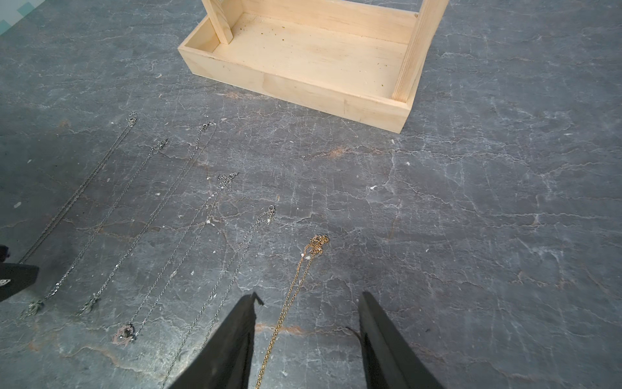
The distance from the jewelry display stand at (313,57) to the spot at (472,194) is 10.2 in.
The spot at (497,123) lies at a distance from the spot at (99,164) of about 19.0 in.
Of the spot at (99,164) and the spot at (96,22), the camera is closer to the spot at (99,164).
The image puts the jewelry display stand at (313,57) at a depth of 12.4 in.
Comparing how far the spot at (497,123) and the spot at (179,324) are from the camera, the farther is the spot at (497,123).
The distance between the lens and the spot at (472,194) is 8.7 in.
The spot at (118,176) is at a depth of 10.3 in.
